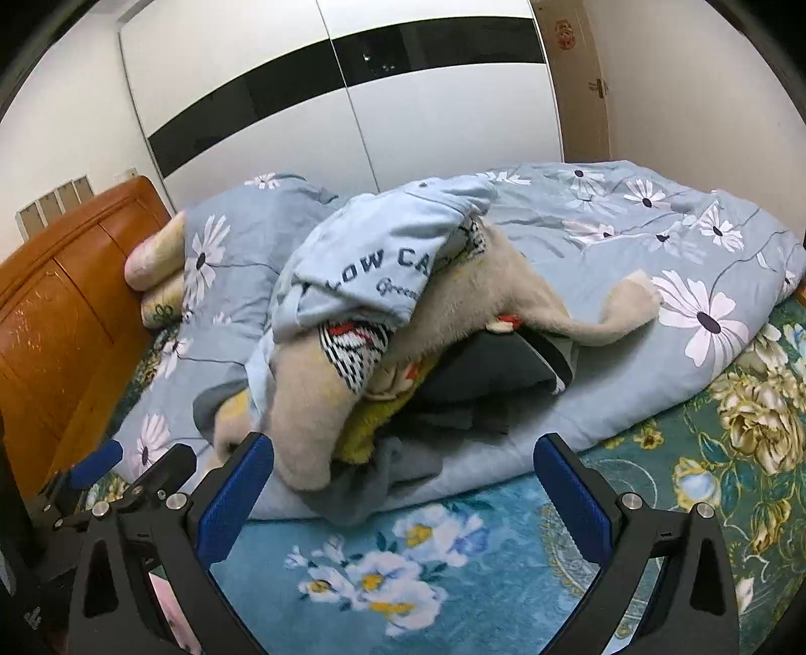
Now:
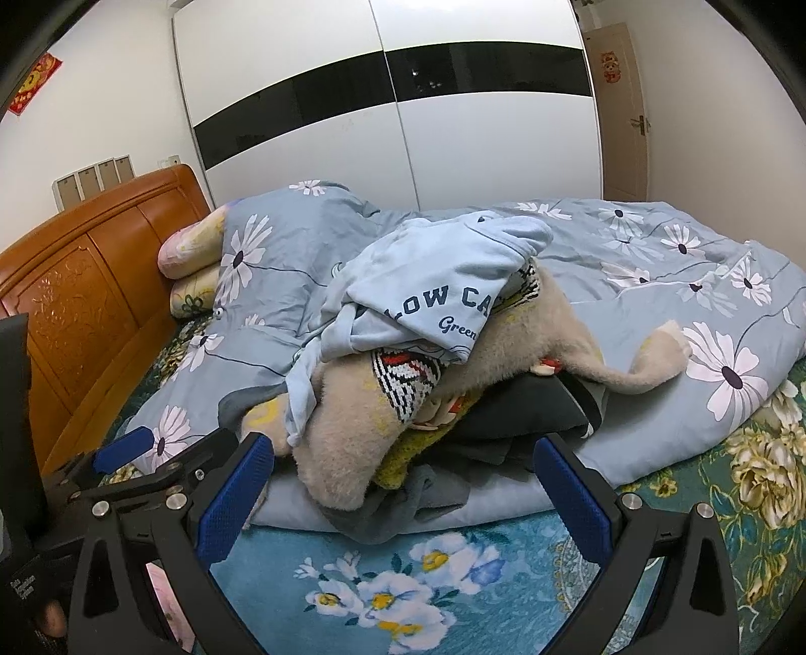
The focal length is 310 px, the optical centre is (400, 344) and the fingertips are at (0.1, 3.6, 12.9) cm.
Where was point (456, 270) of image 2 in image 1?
[391, 233]
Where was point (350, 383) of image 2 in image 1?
[298, 359]
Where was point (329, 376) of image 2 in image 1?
[281, 356]
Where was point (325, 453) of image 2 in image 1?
[280, 430]
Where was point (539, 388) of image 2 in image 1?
[499, 346]
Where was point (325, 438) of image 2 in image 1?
[277, 415]
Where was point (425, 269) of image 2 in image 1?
[361, 237]
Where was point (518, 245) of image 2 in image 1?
[456, 202]
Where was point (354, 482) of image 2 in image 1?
[313, 458]
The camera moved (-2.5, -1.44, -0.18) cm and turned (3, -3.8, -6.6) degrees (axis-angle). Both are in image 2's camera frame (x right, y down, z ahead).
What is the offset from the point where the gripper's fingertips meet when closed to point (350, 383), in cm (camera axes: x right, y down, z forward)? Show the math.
In image 1: (298, 359)
Lens distortion: too large to triangulate
Depth by eye ≈ 23.3 cm
Right of the camera = (x − centre x) × depth ÷ focal length = (350 − 400) × 23.3 ÷ 310 = -3.8 cm
Down from the camera = (y − centre y) × depth ÷ focal length = (383 − 344) × 23.3 ÷ 310 = 2.9 cm
From the fingertips = (right, down, depth) − fingertips = (-3.8, 2.9, 23.3) − (0.1, 3.6, 12.9) = (-3.9, -0.7, 10.4) cm
Between the fingers? no
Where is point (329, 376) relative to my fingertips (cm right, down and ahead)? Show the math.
In image 1: (281, 356)
Lens distortion: too large to triangulate
Depth by eye ≈ 25.2 cm
Right of the camera = (x − centre x) × depth ÷ focal length = (329 − 400) × 25.2 ÷ 310 = -5.8 cm
Down from the camera = (y − centre y) × depth ÷ focal length = (376 − 344) × 25.2 ÷ 310 = 2.6 cm
From the fingertips = (right, down, depth) − fingertips = (-5.8, 2.6, 25.2) − (0.1, 3.6, 12.9) = (-5.9, -1.0, 12.3) cm
Between the fingers? no
